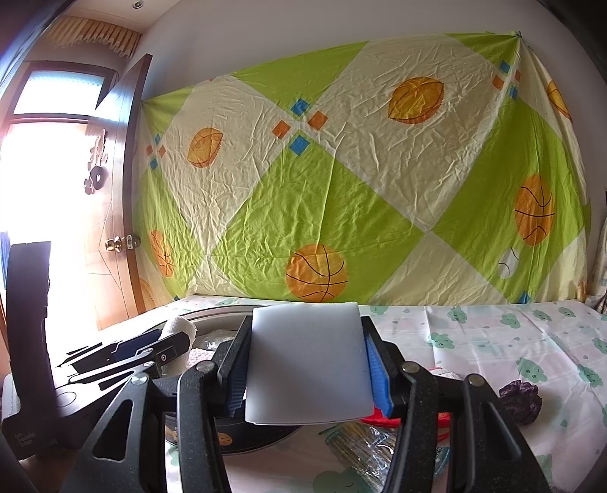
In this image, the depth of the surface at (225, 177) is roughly 555mm.
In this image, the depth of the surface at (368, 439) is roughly 148mm.
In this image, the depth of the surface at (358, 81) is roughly 398mm.
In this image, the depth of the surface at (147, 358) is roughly 116mm.
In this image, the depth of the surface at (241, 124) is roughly 513mm.
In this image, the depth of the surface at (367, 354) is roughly 96mm.
